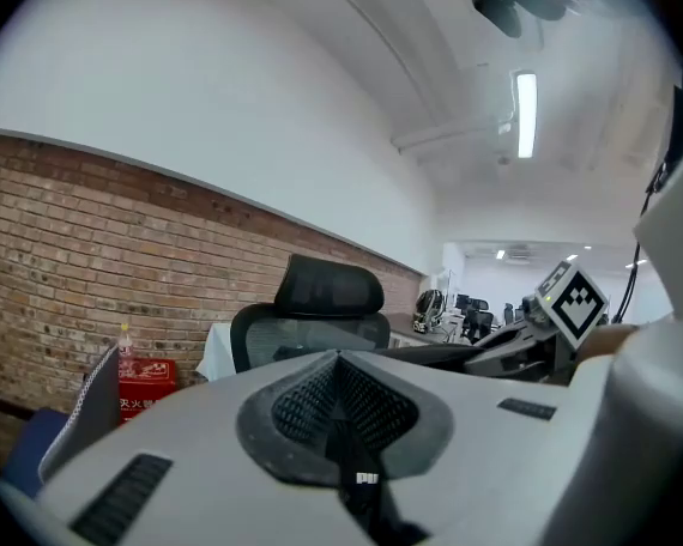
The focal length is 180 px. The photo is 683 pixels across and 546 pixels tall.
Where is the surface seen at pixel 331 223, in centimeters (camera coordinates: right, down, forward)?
(-6.7, -33.1, 117.2)

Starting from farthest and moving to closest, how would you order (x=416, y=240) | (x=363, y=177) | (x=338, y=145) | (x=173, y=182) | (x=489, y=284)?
1. (x=489, y=284)
2. (x=416, y=240)
3. (x=363, y=177)
4. (x=338, y=145)
5. (x=173, y=182)

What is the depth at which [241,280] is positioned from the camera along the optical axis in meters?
0.90

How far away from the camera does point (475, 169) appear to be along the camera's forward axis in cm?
224.9

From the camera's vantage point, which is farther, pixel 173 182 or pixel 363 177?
pixel 363 177

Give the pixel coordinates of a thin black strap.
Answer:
(363, 485)

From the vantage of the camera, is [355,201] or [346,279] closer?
[346,279]

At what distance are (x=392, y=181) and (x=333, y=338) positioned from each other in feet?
5.78

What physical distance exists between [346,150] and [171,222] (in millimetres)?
1227

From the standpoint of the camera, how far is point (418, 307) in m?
1.80

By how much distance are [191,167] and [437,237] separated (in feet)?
10.70

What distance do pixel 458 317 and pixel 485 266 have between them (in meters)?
3.40

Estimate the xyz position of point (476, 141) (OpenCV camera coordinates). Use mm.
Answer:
(1701, -1602, 1643)

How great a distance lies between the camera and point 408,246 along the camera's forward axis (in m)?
2.10

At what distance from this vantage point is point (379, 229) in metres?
1.60

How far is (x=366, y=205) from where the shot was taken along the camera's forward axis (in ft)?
4.67

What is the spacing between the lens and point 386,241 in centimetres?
171.1

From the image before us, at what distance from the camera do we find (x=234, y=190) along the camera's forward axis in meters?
0.70

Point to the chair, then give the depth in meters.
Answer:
[310,307], 0.450 meters
